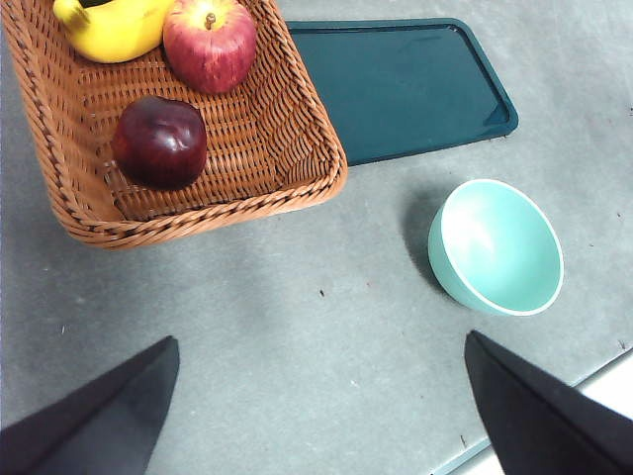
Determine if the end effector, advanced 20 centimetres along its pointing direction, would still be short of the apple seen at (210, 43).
Yes

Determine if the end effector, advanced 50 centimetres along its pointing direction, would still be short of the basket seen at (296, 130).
No

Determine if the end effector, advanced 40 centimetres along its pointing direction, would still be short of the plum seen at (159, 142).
No

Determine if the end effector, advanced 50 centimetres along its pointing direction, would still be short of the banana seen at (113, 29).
No

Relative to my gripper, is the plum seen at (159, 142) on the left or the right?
Left

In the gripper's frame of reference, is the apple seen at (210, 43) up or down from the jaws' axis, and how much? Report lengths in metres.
Up 0.09 metres

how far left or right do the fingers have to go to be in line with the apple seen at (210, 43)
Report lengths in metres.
Left 0.08 metres

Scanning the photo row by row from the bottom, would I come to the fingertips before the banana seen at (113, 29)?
Yes

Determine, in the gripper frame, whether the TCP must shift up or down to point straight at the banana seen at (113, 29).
Up

